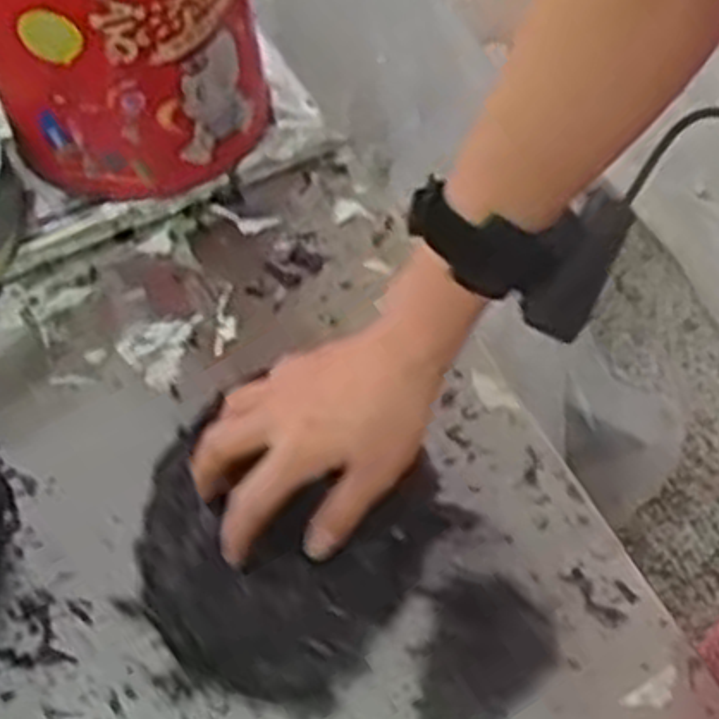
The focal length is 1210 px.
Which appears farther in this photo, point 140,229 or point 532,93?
point 140,229

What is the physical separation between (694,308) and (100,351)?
924 millimetres

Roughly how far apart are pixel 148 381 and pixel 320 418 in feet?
0.549

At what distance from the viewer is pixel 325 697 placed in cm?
58.3

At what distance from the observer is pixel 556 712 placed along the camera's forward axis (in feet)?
1.881

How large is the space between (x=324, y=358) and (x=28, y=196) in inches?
10.49

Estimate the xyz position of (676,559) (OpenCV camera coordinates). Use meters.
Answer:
(0.354, 0.223, 1.310)

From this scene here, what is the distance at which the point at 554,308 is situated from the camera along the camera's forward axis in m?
0.549

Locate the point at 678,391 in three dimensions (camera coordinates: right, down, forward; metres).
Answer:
(0.386, 0.038, 1.434)

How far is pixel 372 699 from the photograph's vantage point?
1.921 feet

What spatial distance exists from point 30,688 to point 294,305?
0.872ft

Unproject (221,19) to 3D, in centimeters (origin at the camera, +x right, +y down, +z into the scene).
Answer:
(-7.3, -18.3, 69.3)

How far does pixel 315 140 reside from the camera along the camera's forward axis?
2.596 feet

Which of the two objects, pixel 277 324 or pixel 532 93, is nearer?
pixel 532 93

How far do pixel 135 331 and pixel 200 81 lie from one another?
0.479 feet

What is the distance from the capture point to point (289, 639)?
0.590 metres

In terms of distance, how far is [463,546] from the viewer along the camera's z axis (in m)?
0.626

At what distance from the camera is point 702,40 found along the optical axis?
456 millimetres

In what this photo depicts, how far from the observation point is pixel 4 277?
2.454ft

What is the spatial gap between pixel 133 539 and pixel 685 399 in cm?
92.9
